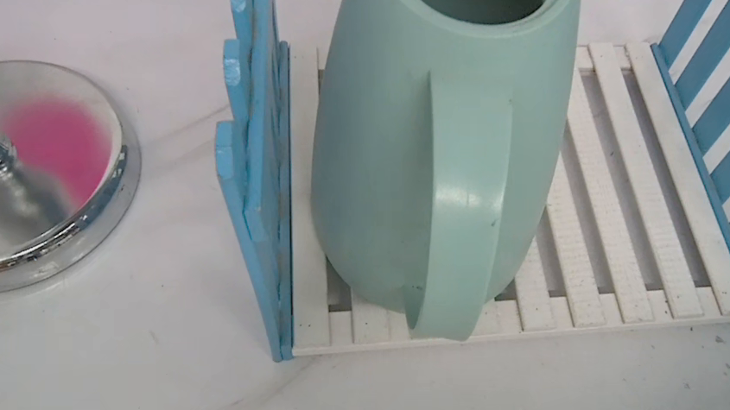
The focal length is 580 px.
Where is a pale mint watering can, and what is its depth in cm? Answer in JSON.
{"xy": [454, 40], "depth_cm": 19.5}
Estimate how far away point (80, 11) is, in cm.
41.6
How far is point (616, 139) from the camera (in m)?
0.418
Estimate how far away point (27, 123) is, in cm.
35.1
